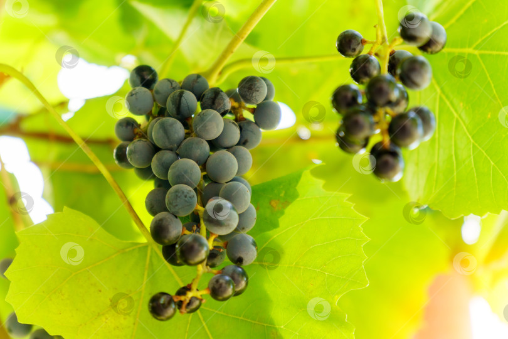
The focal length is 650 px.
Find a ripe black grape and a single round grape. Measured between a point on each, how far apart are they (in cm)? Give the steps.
Ripe black grape: pixel (364, 68), depth ≈ 27.6 cm
Single round grape: pixel (387, 162), depth ≈ 24.7 cm
Offset across the image ≈ 4.0 cm
Depth offset = 27.6 − 24.7 = 2.9 cm
Straight-line distance = √(offset across the image² + depth offset²) = √(4.0² + 2.9²) = 4.9 cm
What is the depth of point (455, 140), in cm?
38.7
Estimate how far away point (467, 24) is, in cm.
38.2
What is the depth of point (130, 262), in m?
0.351
